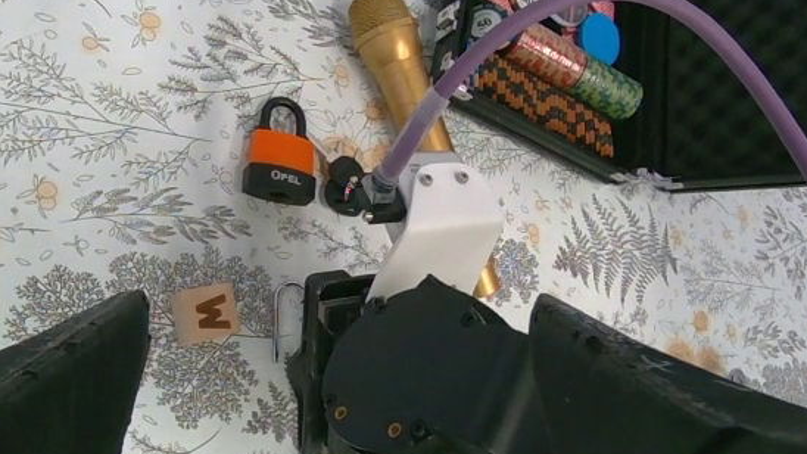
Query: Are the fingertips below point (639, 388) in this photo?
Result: no
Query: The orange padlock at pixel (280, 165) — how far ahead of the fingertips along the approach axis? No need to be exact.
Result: about 8 inches
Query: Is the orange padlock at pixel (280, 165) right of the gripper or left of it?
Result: left
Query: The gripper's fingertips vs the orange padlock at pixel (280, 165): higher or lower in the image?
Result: lower
